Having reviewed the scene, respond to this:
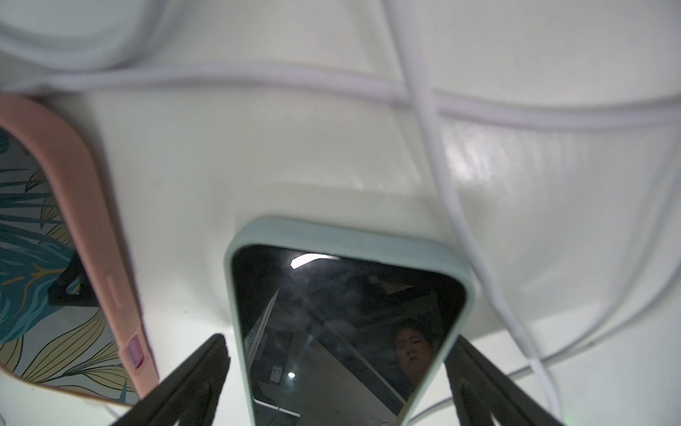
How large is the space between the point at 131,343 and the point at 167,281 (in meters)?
0.037

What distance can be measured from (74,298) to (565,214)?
165 mm

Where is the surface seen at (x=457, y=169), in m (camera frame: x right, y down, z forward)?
(0.032, -0.010, 0.063)

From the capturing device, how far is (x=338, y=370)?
0.090 metres

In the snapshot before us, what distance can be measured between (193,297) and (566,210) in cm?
12.9

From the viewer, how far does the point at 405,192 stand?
67mm

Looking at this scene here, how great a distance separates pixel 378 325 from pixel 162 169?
0.080 m

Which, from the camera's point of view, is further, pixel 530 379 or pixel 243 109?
pixel 530 379

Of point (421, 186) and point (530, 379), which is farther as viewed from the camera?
point (530, 379)

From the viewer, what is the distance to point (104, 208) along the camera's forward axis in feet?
0.245

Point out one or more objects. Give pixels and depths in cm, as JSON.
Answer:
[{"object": "mint phone", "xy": [343, 313], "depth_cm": 7.6}]

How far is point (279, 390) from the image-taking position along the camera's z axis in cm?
10.0

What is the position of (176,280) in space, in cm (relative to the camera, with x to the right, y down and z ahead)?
(-6.2, 2.6, 9.3)

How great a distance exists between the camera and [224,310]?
99mm

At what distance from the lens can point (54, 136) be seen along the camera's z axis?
0.059 metres

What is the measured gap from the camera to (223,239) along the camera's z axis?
8.1cm

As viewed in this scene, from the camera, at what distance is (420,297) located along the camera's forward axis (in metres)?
0.070

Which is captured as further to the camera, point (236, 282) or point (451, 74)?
point (236, 282)
